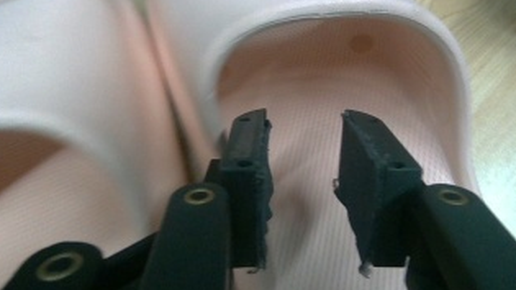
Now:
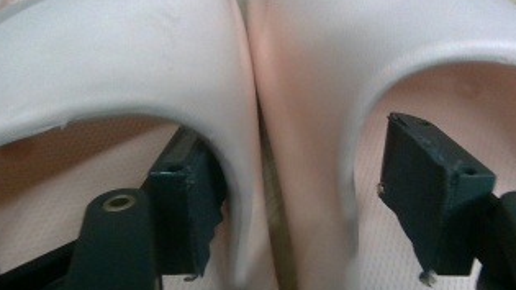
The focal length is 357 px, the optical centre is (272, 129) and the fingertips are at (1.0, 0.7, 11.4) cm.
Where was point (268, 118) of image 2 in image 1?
[180, 115]
